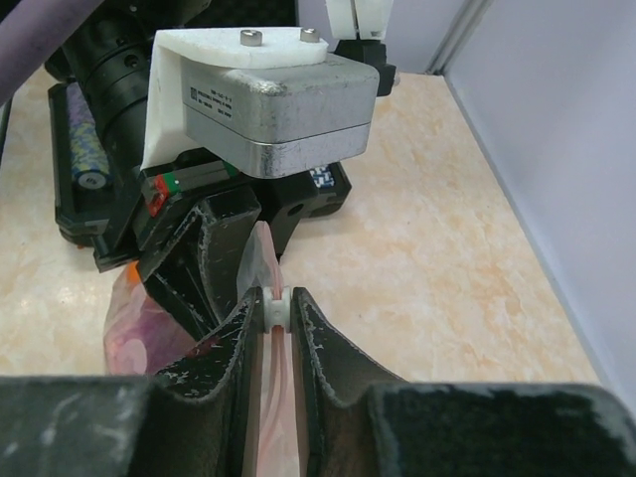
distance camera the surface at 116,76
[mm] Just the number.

172

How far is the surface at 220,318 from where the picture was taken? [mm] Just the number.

186

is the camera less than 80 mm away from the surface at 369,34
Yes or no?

no

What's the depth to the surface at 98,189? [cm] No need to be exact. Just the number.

45

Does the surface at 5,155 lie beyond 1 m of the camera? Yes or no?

no

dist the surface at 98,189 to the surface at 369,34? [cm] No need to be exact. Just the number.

41

